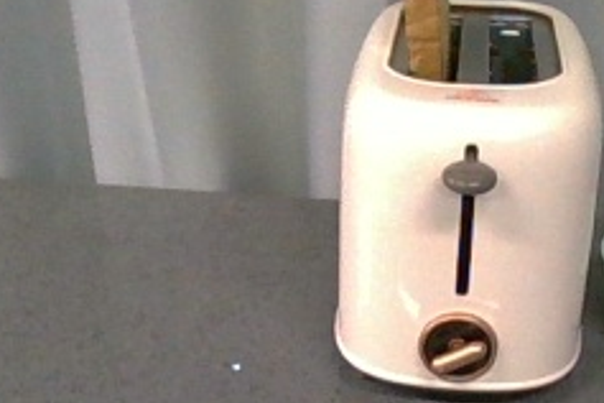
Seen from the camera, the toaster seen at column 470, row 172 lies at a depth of four hundred fifty-six millimetres.
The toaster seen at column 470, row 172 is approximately one hundred twenty-two millimetres in width.
